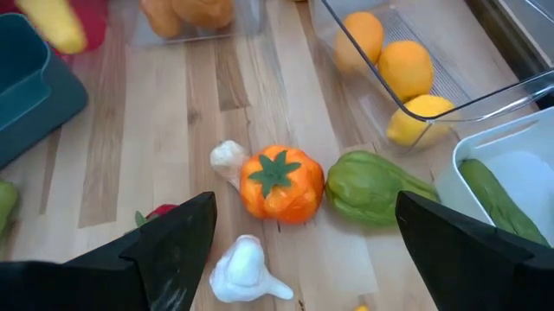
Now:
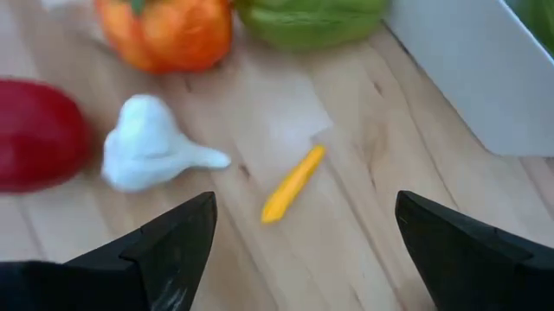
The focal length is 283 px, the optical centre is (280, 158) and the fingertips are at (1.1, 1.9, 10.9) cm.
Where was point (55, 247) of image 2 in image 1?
out of view
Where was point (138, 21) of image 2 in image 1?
[264, 196]
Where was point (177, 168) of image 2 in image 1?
[257, 294]
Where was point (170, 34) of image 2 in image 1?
[279, 207]
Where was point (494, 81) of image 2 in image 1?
out of view
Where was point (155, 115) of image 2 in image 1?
[255, 257]
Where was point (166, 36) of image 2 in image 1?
[277, 208]
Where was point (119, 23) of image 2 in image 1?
[251, 194]
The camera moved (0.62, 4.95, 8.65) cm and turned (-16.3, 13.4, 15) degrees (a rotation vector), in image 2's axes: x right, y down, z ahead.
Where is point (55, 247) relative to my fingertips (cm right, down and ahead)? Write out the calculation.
Match in image 1: out of view, so can't triangulate
Depth ≈ 19.1 cm
Right of the camera ≈ -15.4 cm
Down from the camera ≈ 6.1 cm
From the fingertips = (right, down, depth) - fingertips = (-15.4, 6.1, 19.1) - (1.1, 1.9, 10.9) = (-16.5, 4.2, 8.2) cm
Is that point where the fingertips would close? no
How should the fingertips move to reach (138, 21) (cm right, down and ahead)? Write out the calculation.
Match in image 1: (264, 196)
Lens distortion: small
Corrected for the turn = (264, 196) rotated by (16.3, -13.4, -15) degrees = (196, 127)
Disparity in y = 127 - 21 = 106 px
Pixels from centre = 127 - 158 = -31 px
Depth = (focal length × move down - pixels from centre × move ahead) / disparity = (283 × 4.95 - (-31) × 8.65) / 106 = (1400.85 - (-268.15)) / 106 = 1669 / 106 = 15.7 cm
Right of the camera ≈ -7.9 cm
Down from the camera ≈ -7.8 cm
From the fingertips = (right, down, depth) - fingertips = (-7.9, -7.8, 15.7) - (1.1, 1.9, 10.9) = (-9.0, -9.7, 4.8) cm
Is that point where the fingertips would close? no
